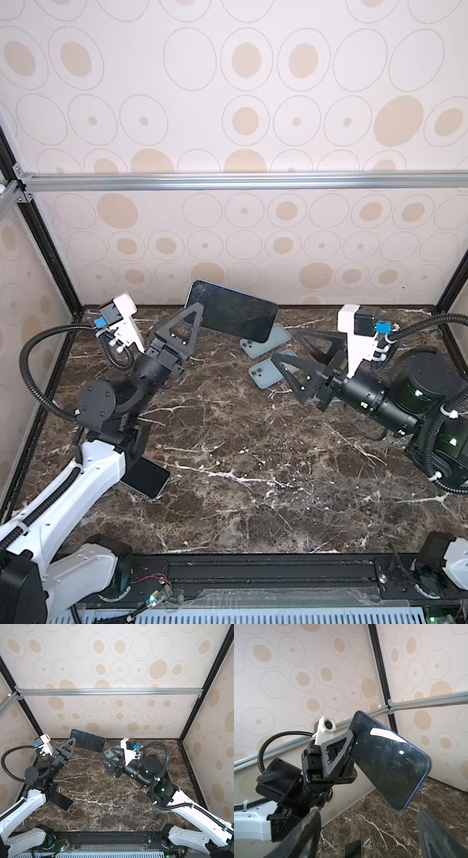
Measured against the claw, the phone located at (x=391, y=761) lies right.
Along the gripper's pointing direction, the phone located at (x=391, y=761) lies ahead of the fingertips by 7.1 centimeters.
